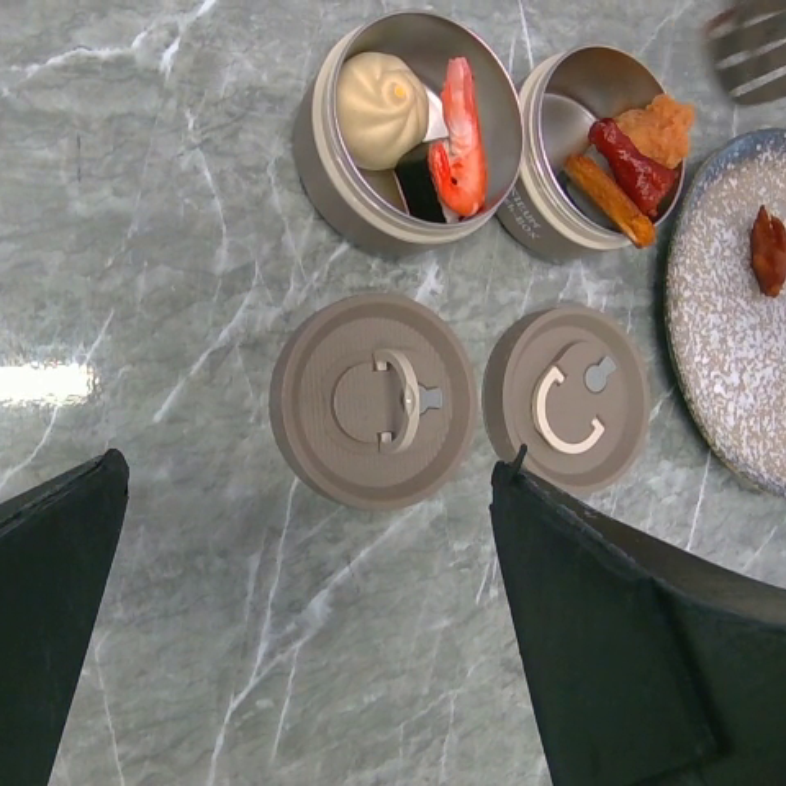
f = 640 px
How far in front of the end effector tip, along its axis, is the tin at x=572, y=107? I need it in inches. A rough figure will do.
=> Roughly 13 in.
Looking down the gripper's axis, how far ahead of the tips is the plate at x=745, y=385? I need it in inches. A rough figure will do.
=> Something like 9 in.
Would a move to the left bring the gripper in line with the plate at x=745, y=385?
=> Nope
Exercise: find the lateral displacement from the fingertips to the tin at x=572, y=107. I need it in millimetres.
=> 154 mm to the right, approximately.
